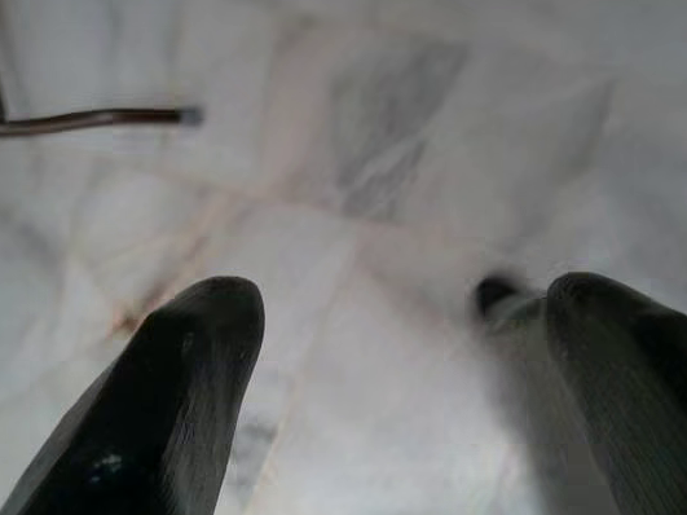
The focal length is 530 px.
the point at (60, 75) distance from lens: 832 mm
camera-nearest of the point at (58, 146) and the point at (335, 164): the point at (335, 164)
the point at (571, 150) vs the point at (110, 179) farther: the point at (110, 179)
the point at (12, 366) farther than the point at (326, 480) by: 164 mm
